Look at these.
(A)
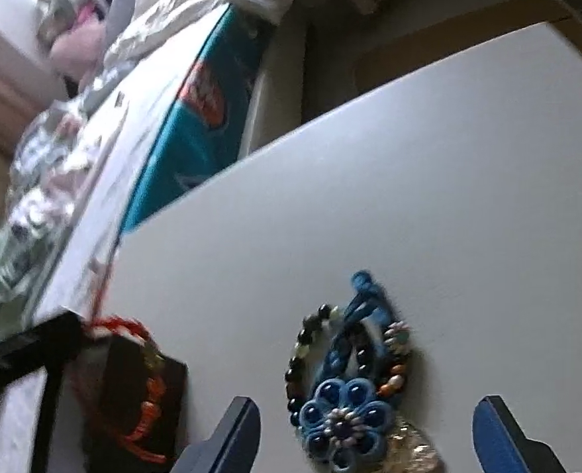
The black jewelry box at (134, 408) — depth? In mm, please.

209mm.

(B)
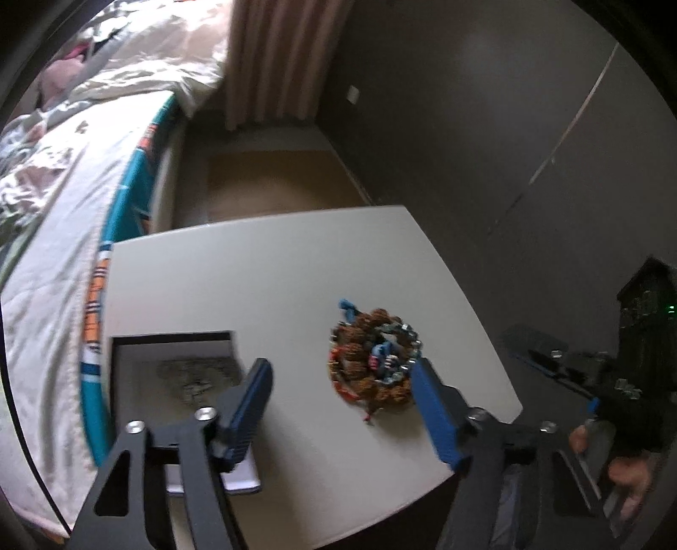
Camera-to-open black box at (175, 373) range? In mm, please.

187mm.

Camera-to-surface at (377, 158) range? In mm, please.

1017mm.

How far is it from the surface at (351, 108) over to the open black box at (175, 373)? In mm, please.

1379mm.

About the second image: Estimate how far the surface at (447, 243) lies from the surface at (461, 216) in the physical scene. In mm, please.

102mm.

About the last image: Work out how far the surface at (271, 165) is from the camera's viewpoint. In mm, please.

1124mm.

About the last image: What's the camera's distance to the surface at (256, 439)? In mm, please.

186mm.

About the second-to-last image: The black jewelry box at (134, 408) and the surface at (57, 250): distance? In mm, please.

457mm.

